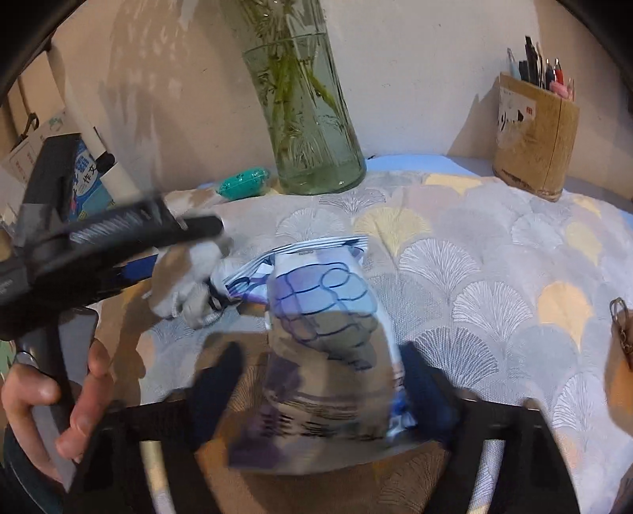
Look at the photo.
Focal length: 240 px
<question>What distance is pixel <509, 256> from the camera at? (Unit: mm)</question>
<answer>Roughly 137 millimeters from the viewpoint.</answer>
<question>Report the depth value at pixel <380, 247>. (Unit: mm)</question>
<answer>Somewhere near 153 millimeters.</answer>
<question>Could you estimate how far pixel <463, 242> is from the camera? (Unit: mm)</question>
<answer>148 millimeters.</answer>
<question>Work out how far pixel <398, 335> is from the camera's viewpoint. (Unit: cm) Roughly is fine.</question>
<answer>It's roughly 12 centimeters from the lens.</answer>
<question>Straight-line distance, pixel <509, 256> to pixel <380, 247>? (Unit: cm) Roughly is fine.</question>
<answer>That's roughly 10 centimeters.</answer>
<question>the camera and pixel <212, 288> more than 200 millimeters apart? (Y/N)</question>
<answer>N.</answer>
